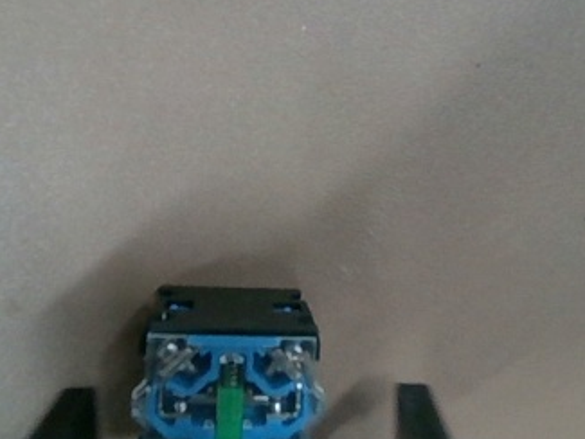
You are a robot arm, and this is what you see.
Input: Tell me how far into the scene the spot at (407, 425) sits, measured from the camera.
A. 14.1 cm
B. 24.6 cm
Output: A
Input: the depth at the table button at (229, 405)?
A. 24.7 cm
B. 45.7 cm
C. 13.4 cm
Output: C
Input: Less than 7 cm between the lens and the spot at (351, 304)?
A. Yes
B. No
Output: B
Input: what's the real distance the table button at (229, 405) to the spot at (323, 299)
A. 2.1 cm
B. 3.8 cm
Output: B
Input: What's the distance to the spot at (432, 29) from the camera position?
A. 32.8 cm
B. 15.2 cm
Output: B
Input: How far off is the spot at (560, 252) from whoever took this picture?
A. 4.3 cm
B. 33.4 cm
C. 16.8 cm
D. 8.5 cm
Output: C
